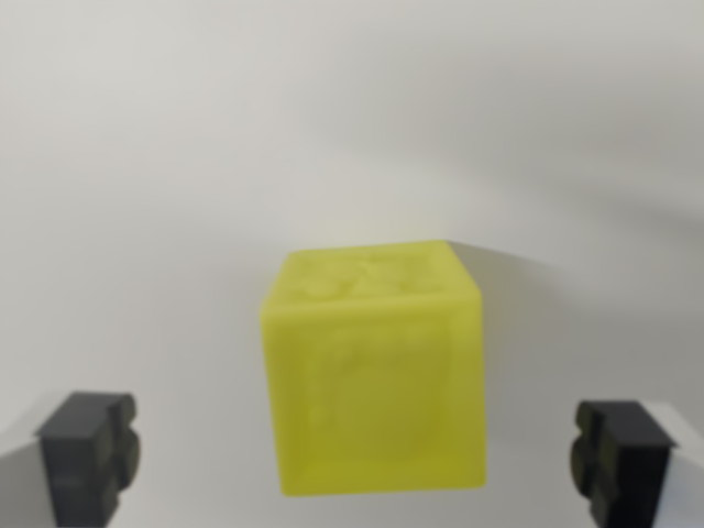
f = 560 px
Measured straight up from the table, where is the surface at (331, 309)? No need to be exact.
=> approximately 0.05 m
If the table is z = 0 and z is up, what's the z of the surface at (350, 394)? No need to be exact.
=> approximately 0.05 m
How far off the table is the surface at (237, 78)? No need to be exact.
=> approximately 0.00 m
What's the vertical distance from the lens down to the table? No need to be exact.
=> approximately 0.18 m
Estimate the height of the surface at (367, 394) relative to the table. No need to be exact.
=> approximately 0.05 m
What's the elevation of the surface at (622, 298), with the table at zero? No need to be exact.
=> approximately 0.00 m
